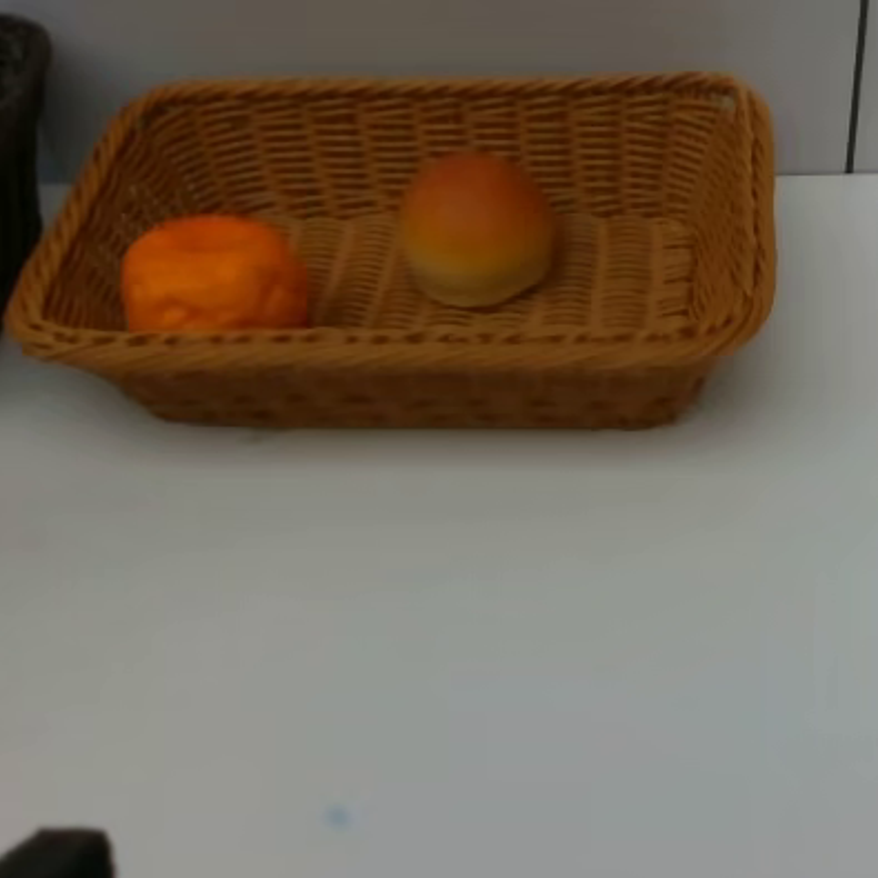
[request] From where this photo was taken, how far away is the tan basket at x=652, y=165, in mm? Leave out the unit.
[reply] 617
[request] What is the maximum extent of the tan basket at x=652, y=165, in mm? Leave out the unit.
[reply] 289
